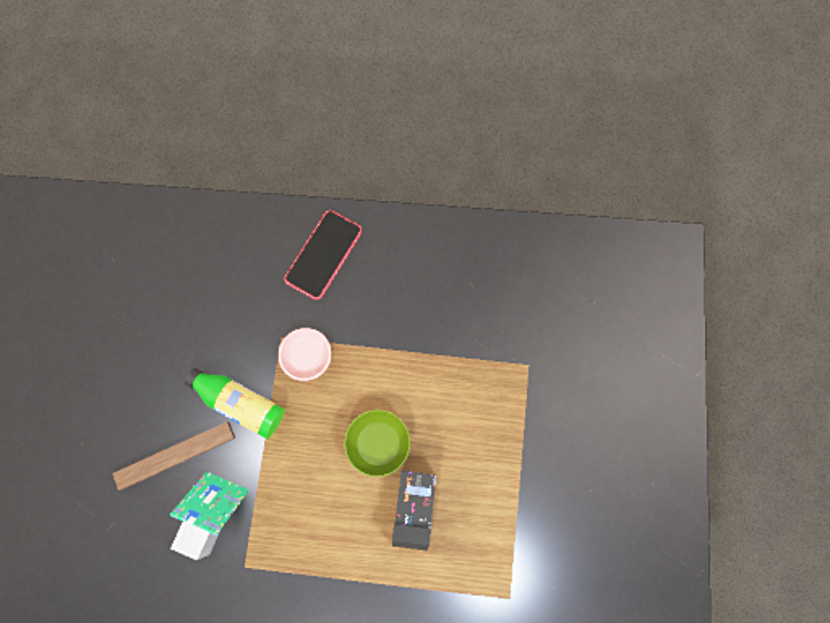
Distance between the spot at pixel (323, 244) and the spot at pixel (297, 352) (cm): 18.7
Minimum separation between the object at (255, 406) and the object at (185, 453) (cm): 1.0
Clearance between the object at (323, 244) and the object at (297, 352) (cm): 5.5
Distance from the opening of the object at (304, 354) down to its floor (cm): 1.9
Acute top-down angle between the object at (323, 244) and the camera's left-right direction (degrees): 60
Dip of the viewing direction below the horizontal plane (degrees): 77
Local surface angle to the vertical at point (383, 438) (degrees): 90
